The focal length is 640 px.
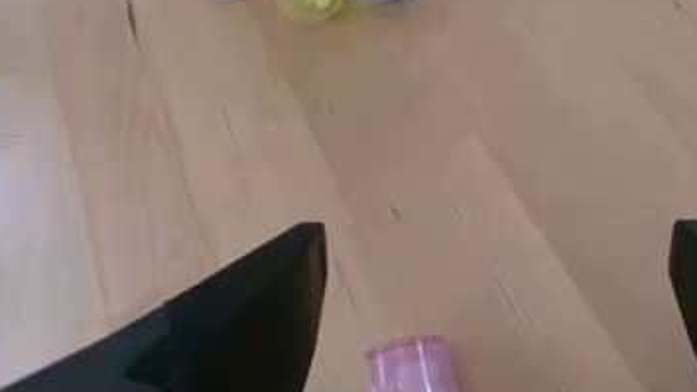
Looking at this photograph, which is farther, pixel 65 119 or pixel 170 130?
pixel 65 119

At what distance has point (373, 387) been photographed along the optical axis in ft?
0.601

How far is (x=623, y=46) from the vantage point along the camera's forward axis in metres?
0.181

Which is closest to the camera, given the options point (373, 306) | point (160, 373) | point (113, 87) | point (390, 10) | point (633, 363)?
point (160, 373)

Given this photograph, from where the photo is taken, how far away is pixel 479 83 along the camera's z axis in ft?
0.662

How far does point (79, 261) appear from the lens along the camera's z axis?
0.262m

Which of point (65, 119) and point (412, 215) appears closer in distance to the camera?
point (412, 215)

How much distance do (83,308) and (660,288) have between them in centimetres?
20.1

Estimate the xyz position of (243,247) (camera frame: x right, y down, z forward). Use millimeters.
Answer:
(-34, 17, 227)

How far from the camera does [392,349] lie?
0.184 meters

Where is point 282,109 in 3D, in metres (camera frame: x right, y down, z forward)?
(-0.023, -0.032, 0.238)

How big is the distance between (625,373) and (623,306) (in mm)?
17

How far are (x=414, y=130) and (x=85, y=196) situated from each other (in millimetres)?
141

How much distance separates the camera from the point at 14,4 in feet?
1.120

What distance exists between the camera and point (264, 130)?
0.239 metres

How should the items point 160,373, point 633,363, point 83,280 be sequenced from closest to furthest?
point 160,373, point 633,363, point 83,280

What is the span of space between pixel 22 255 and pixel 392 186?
161 mm

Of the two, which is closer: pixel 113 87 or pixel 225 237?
pixel 225 237

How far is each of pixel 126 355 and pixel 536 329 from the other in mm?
129

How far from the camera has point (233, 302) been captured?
7.8 cm

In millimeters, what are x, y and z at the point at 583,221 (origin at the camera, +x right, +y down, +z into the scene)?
(66, 7, 173)

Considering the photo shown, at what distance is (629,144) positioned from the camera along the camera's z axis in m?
0.172
